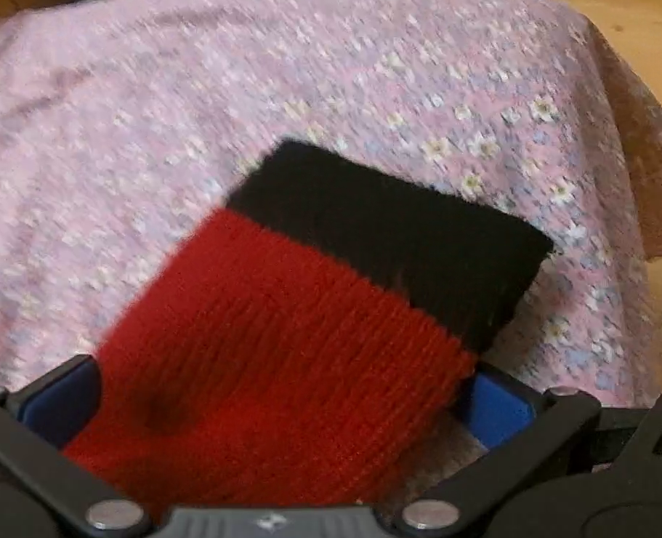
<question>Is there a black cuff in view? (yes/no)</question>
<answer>Yes</answer>
